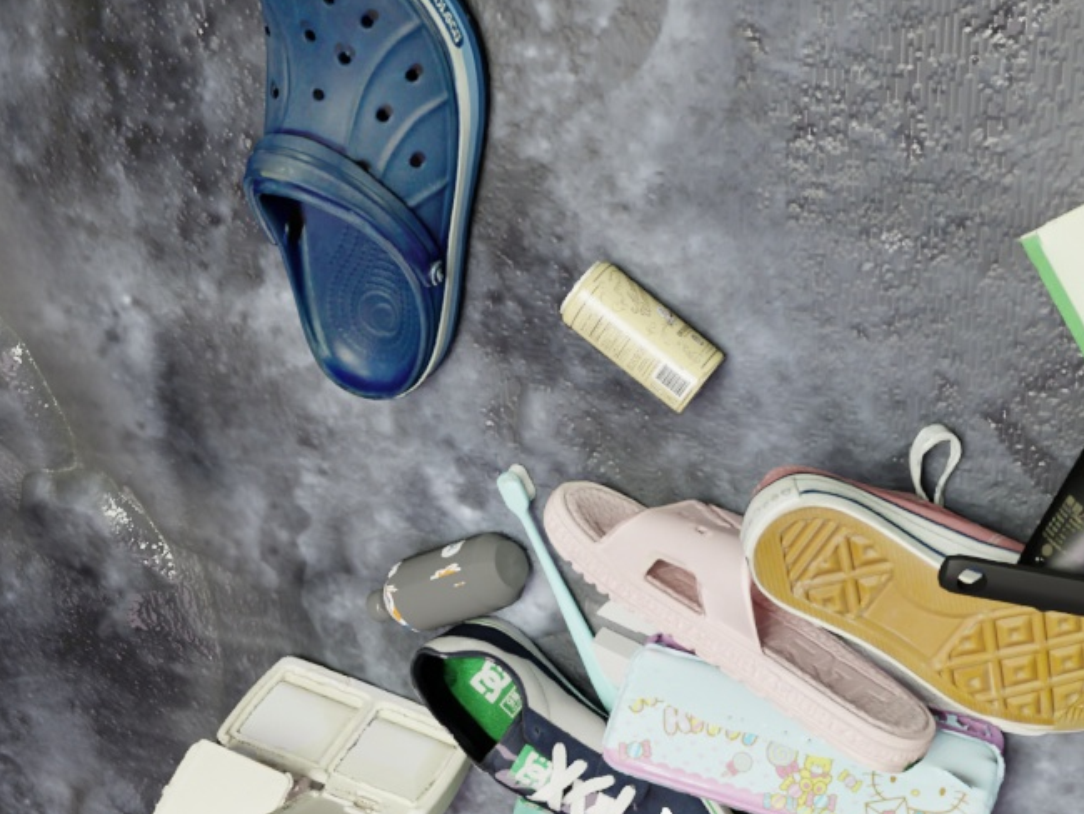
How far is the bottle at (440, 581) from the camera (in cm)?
90.9
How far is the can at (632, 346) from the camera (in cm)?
78.0
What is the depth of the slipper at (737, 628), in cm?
79.7
